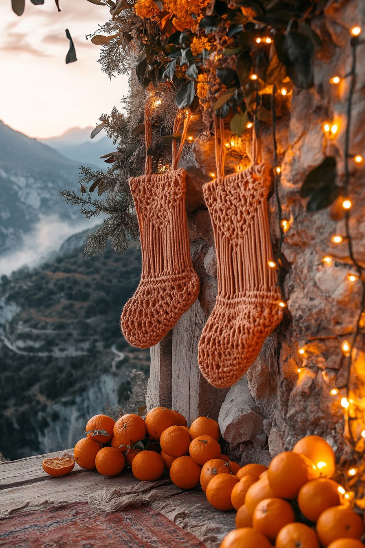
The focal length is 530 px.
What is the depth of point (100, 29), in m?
1.28
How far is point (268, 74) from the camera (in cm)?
88.5
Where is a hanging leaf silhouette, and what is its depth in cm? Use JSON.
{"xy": [296, 57], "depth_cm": 82.0}
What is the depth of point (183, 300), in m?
1.18
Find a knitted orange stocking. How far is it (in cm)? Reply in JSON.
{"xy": [240, 274], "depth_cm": 103.3}
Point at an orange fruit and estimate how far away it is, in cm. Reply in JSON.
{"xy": [290, 474], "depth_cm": 83.9}
